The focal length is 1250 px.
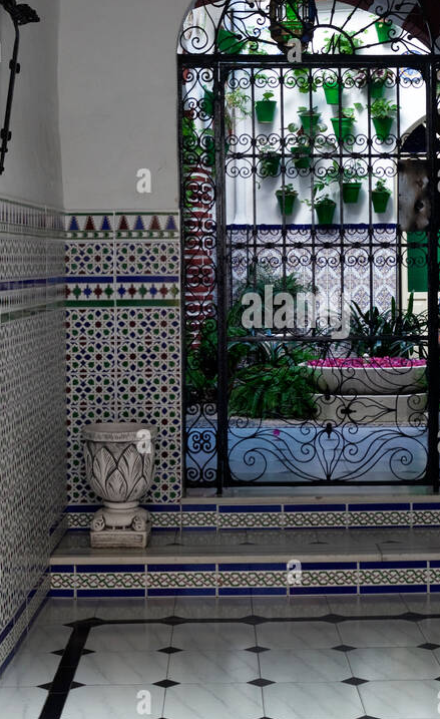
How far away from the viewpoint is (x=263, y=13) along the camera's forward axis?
21.9 feet

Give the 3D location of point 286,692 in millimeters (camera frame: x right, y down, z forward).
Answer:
(246, 1236, 4639)

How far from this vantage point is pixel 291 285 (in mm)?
6914

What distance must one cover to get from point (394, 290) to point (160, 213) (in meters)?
1.45

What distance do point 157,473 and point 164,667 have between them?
167 centimetres

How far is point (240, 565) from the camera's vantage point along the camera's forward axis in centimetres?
592

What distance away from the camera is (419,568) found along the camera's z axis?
5.95m

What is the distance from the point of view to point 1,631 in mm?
4802

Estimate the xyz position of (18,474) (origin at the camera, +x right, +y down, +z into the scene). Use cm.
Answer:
(-82, 47, 516)

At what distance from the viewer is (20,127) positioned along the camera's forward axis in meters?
5.53

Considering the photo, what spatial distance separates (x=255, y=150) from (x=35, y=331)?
5.80ft

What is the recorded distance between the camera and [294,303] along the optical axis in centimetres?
700

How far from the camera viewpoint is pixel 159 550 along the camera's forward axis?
6.05m

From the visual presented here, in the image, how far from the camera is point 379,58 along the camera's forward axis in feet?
22.0

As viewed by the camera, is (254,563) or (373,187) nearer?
(254,563)

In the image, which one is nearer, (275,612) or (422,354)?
(275,612)

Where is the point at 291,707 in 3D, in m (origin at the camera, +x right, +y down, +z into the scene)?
(0.26, 1.25, 4.47)

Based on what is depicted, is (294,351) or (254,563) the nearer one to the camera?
(254,563)

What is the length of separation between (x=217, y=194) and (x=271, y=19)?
0.97m

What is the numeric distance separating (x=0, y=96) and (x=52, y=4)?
149 centimetres

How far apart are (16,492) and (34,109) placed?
187 cm
